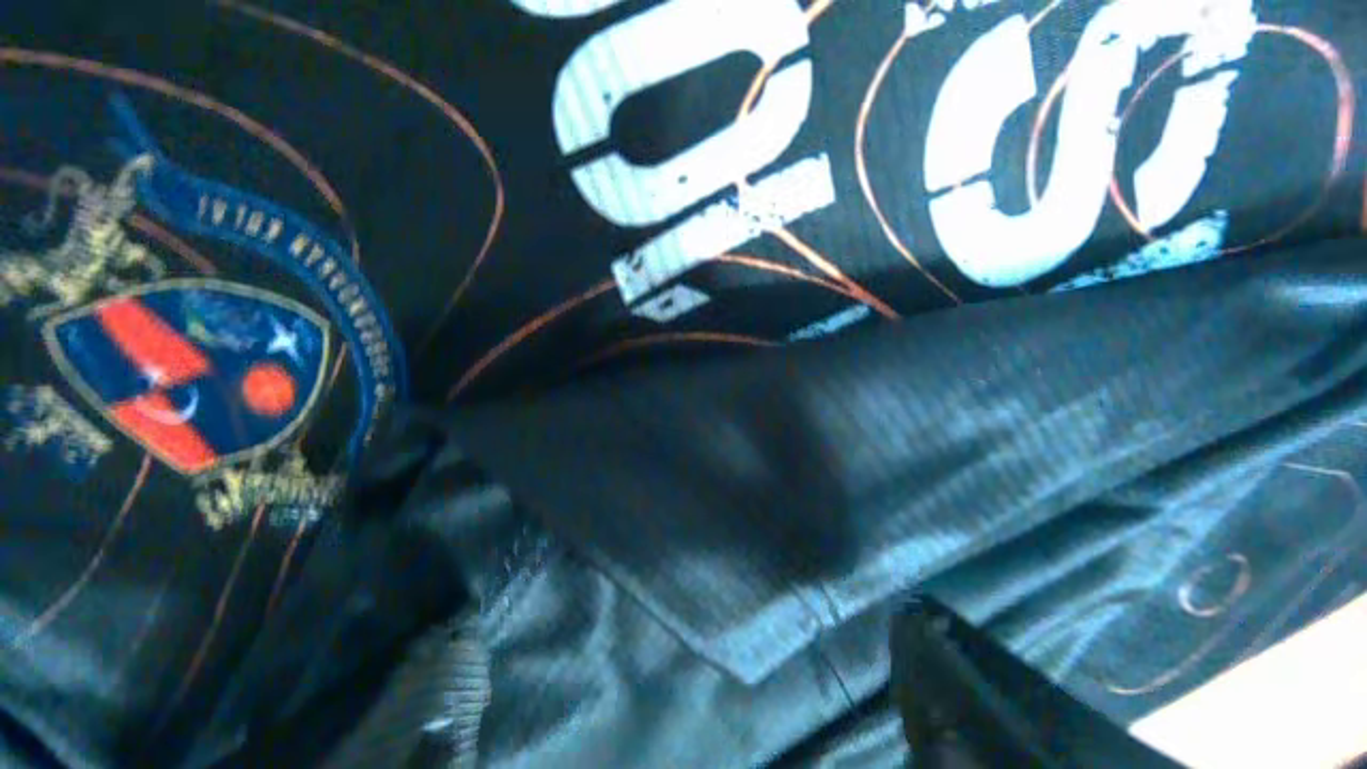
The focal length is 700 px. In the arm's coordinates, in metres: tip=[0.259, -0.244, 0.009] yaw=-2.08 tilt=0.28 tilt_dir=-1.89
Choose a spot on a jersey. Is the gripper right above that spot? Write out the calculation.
Jersey: at (705, 471)
Going straight down, the gripper lands at: (680, 633)
Offset right in the picture ≈ 0.005 m
Offset up in the picture ≈ 0.022 m
Picture right, in the arm's axes = (cos(yaw), sin(yaw)) = (cos(-2.08), sin(-2.08)) = (-0.487, -0.873)
Picture up, in the arm's axes = (-sin(yaw), cos(yaw)) = (0.873, -0.487)
Move = offset right × picture right + offset up × picture up = 0.005 × (-0.487, -0.873) + 0.022 × (0.873, -0.487) = (0.017, -0.015) m
New position = tip + move = (0.259, -0.244) + (0.017, -0.015) = (0.276, -0.259) m
Distance to move = √(0.017² + (-0.015)²) = 0.023 m
Lined up (within 0.02 m)? 0.023 ≥ 0.02, so no
